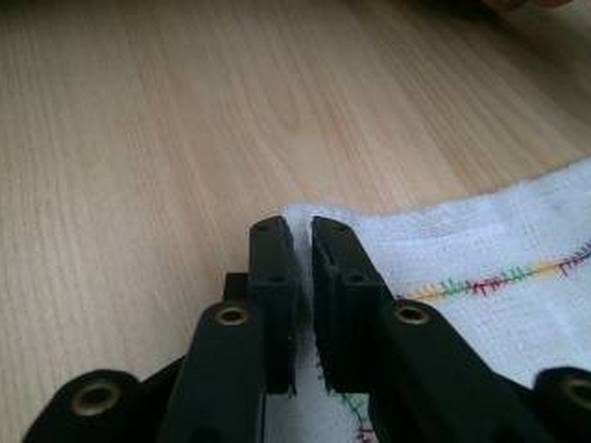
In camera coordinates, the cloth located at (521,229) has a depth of 13.7 cm.
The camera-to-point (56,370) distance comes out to 9.2 cm.
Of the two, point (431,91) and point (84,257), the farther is point (431,91).
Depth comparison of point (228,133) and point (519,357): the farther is point (228,133).
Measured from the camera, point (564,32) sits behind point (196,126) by 6.1 cm.
